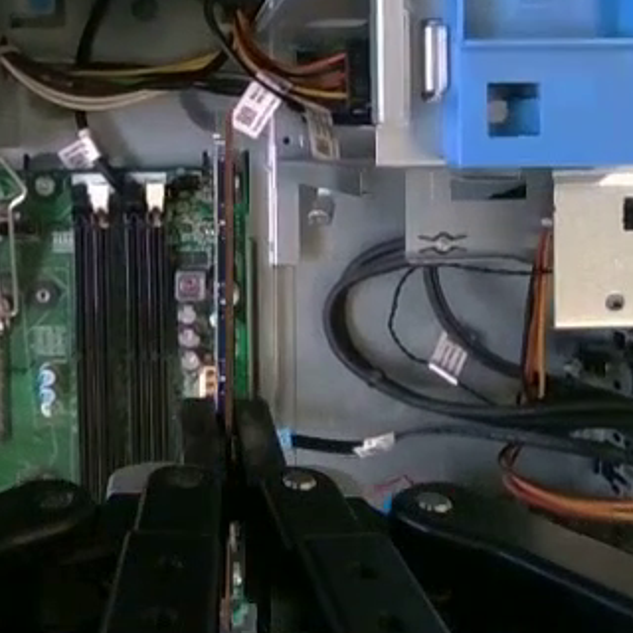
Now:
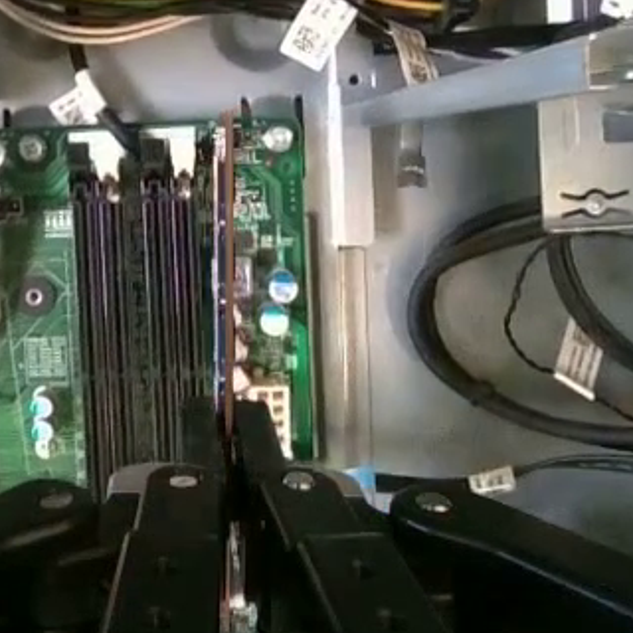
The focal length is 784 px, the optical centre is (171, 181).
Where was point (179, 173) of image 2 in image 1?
[152, 208]
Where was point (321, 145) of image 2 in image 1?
[261, 188]
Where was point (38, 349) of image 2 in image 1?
[45, 334]
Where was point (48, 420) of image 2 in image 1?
[51, 387]
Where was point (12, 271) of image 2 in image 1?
[27, 276]
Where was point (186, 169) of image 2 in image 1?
[158, 205]
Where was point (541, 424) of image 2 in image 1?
[417, 401]
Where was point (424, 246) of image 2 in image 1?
[335, 267]
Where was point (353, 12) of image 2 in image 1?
[279, 99]
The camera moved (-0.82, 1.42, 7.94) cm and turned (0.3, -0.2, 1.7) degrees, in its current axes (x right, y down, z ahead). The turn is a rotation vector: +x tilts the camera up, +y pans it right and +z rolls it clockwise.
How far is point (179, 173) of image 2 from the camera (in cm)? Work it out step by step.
Same point in image 1: (152, 208)
Lens distortion: small
With the camera's turn undone = (152, 208) rotated by (-0.3, 0.2, -1.7) degrees = (156, 213)
Shift in y = 213 − 173 = 40 px
Pixels from centre = 213 − 181 = 32 px
Depth = (focal length × move down − pixels from centre × move ahead) ÷ shift = (784 × 1.42 − 32 × 7.94) ÷ 40 = (1113.28 − 254.08) ÷ 40 = 859.2 ÷ 40 = 21.5 cm
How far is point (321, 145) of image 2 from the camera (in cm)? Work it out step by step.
Same point in image 1: (261, 188)
Lens distortion: small
With the camera's turn undone = (261, 188) rotated by (-0.3, 0.2, -1.7) degrees = (264, 189)
Shift in x = 264 − 321 = -57 px
Pixels from centre = 264 − 171 = 93 px
Depth = (focal length × move right − pixels from centre × move ahead) ÷ shift = (784 × (-0.82) − 93 × 7.94) ÷ (-57) = (-642.88 − 738.42) ÷ (-57) = -1381.3 ÷ (-57) = 24.2 cm
